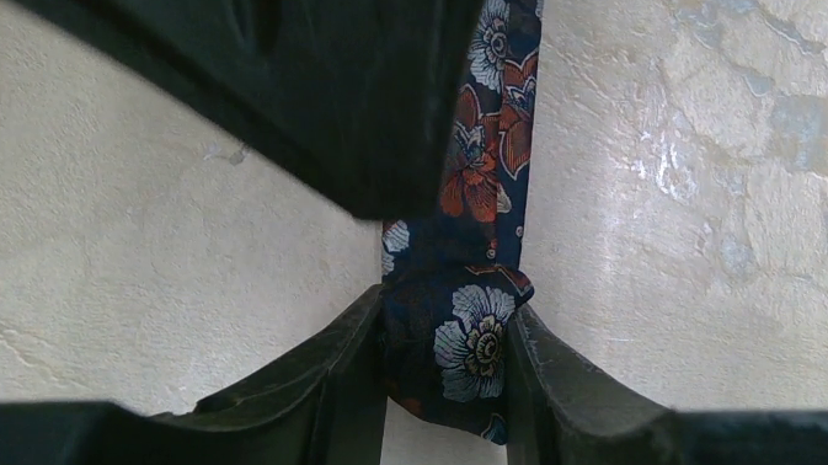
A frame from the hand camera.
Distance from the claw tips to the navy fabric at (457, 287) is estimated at 25 millimetres.
